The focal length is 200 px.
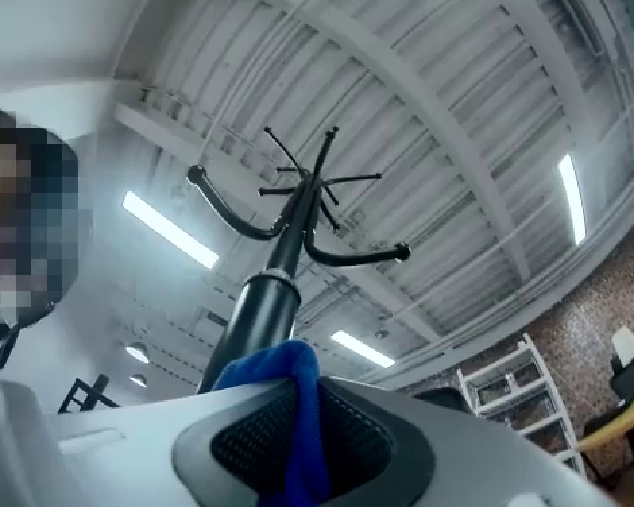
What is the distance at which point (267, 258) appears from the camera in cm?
256.1

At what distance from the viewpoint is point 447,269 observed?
241.8 cm

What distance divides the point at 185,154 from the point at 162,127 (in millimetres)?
364

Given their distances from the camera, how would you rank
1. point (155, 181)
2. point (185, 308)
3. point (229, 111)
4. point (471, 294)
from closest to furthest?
point (229, 111) → point (155, 181) → point (471, 294) → point (185, 308)

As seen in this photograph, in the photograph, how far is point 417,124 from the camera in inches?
65.51

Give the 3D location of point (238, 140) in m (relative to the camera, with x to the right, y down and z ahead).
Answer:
(-0.771, -1.141, 1.857)

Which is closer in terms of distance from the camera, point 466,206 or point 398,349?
point 466,206

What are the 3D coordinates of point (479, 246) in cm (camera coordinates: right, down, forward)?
(203.8, -14.2, 220.0)

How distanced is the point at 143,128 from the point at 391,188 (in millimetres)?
2506

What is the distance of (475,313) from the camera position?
279.3 centimetres

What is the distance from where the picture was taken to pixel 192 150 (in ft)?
5.203

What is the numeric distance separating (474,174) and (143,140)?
3.511 m

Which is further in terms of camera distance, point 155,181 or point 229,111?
point 155,181

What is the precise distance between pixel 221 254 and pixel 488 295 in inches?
157.35

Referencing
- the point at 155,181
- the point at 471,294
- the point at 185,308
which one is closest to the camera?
the point at 155,181

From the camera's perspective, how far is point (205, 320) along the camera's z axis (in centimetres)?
292.9

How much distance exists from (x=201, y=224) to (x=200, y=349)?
3055mm

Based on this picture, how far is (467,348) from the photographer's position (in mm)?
2569

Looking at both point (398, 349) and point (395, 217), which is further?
point (398, 349)

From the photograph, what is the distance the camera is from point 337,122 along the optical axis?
1.731 m

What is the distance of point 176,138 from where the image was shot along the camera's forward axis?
1524 mm

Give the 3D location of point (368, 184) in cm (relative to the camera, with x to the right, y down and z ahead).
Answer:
(52.0, -70.3, 200.1)

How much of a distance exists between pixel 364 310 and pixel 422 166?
80.22 inches
